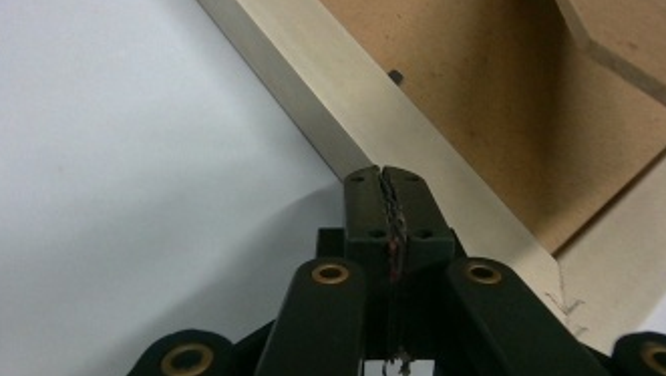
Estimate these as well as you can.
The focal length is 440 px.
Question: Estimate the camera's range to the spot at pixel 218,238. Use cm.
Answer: 11.7 cm

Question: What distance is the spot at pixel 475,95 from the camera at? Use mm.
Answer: 167 mm

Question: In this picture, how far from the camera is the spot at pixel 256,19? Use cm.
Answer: 14.0 cm

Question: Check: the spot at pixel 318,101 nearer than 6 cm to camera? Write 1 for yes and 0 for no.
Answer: 0

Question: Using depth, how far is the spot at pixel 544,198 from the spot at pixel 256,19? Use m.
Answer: 0.115 m

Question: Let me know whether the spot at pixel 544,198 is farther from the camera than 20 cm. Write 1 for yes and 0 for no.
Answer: 0

